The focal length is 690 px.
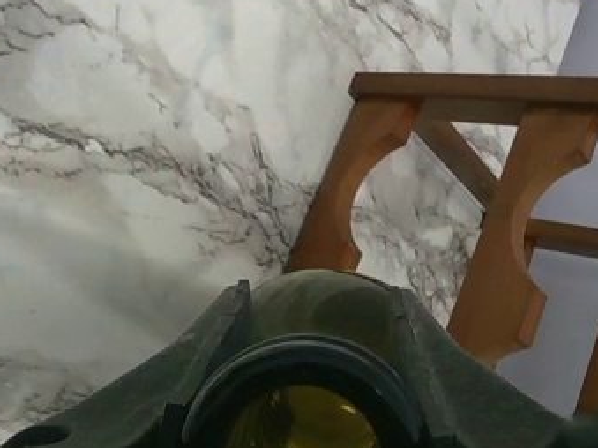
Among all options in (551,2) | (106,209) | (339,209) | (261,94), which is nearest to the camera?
(106,209)

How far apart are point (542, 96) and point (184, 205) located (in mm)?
187

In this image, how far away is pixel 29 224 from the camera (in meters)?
0.294

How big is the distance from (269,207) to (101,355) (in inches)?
4.72

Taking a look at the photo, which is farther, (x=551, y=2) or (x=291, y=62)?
(x=551, y=2)

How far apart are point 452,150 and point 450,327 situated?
16.4 centimetres

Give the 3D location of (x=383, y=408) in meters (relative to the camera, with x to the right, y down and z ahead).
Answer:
(0.011, 0.023, 0.087)

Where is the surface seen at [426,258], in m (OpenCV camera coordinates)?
(0.096, 0.026, 0.516)

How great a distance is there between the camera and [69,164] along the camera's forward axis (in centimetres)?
30.3

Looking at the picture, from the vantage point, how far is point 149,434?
0.076 metres

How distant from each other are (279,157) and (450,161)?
136 mm

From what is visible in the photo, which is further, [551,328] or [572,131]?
[551,328]

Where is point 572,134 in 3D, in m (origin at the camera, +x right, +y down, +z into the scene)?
(0.132, -0.043, 0.324)

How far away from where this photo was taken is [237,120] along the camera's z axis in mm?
364

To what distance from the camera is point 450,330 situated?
320 mm

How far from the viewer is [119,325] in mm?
333

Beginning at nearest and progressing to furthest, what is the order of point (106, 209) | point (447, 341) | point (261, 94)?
1. point (447, 341)
2. point (106, 209)
3. point (261, 94)

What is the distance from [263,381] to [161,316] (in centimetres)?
26.7

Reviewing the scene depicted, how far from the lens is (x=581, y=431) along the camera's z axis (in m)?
0.033

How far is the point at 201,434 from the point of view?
83 mm

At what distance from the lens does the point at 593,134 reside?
32.4cm

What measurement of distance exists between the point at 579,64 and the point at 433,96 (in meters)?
0.369

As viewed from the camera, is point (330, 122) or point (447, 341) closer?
point (447, 341)
